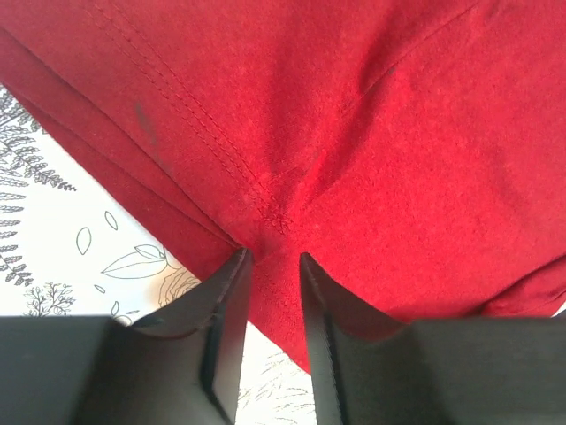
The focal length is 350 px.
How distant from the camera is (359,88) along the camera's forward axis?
0.450 ft

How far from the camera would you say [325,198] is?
0.523 ft

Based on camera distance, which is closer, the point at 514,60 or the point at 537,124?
the point at 514,60

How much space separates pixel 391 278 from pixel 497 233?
0.074 meters

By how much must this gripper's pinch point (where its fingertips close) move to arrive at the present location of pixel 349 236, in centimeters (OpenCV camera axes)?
(3.9, -0.7, 2.6)

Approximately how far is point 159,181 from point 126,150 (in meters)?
0.016

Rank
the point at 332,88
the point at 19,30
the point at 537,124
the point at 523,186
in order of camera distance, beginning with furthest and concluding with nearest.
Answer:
the point at 523,186, the point at 537,124, the point at 332,88, the point at 19,30

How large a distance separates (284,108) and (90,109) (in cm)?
6.5

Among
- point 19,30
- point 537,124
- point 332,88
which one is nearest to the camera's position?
point 19,30

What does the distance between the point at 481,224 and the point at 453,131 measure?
0.232 ft

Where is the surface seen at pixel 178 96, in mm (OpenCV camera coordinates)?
(-33, -40, 115)

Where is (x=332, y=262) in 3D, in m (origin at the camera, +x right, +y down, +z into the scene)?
(0.029, 0.024, 0.180)

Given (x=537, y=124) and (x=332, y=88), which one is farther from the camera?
(x=537, y=124)

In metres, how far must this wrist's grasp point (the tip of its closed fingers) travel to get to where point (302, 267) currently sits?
0.024

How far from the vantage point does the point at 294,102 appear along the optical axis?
0.423 feet

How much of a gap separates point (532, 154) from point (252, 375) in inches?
8.02

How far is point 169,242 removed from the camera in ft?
0.476

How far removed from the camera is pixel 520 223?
21.5 cm

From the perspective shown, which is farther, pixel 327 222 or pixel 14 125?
pixel 327 222

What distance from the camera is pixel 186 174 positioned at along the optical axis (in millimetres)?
130

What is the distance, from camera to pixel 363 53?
13.0 cm

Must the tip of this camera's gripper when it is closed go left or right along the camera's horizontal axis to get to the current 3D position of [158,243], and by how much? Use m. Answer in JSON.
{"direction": "left", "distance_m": 0.048}

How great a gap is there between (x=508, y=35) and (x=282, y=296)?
15.8 centimetres

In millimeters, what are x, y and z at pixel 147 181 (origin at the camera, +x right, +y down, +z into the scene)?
(-47, -13, 125)

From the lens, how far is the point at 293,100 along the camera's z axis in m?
0.128

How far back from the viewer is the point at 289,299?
7.20 inches

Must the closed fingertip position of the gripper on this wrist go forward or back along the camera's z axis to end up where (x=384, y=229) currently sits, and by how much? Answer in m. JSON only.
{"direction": "forward", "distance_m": 0.032}
